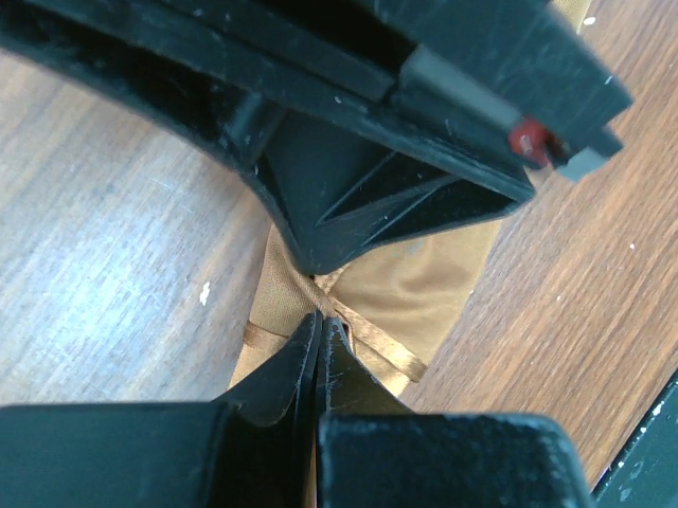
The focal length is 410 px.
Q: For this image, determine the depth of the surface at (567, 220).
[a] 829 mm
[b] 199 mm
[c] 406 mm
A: b
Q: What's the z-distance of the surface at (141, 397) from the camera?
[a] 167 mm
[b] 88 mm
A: a
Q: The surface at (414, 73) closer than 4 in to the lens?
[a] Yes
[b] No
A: a
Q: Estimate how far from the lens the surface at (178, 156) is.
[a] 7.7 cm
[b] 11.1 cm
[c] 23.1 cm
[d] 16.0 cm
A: d
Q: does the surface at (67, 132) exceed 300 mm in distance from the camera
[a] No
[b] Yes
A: a
